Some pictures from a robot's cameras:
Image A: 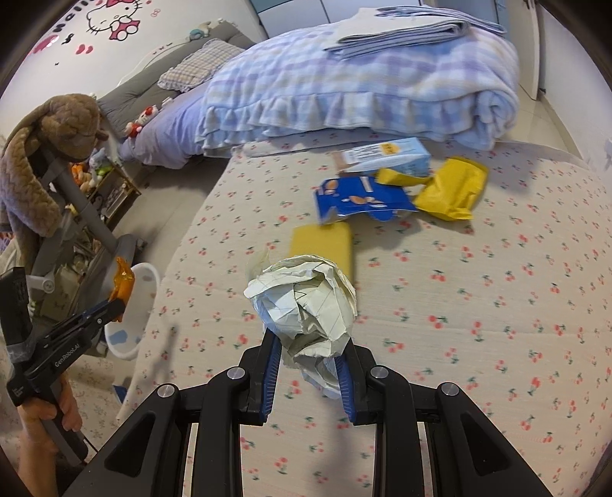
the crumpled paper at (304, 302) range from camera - 10 centimeters
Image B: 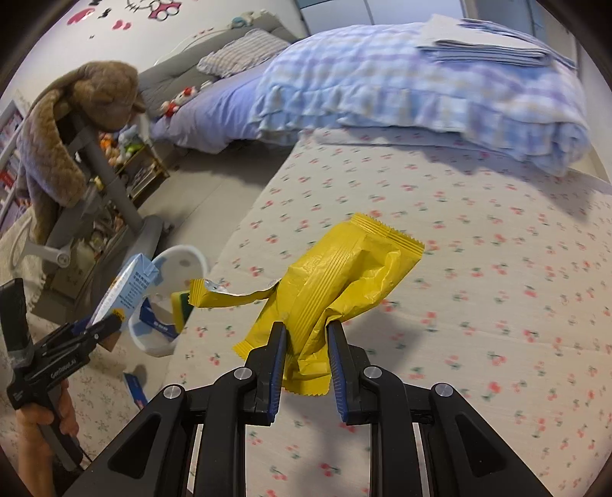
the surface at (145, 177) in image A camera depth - 146 centimeters
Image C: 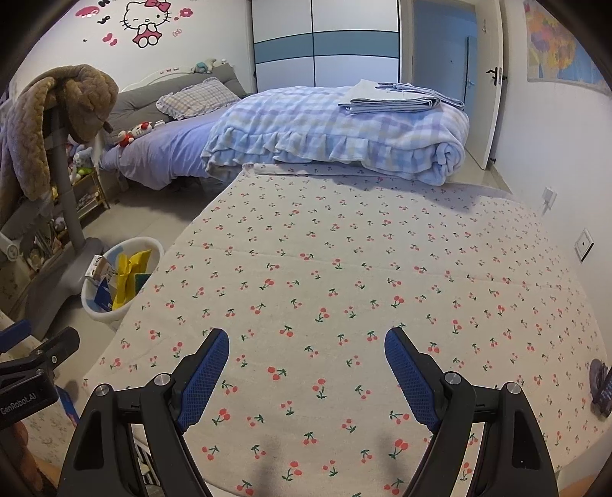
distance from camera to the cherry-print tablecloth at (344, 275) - 28 centimeters
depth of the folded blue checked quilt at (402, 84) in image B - 24 centimeters
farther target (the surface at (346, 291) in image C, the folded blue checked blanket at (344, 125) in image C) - the folded blue checked blanket at (344, 125) in image C
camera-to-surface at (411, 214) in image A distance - 24 centimeters
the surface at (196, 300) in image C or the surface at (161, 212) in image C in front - the surface at (196, 300) in image C
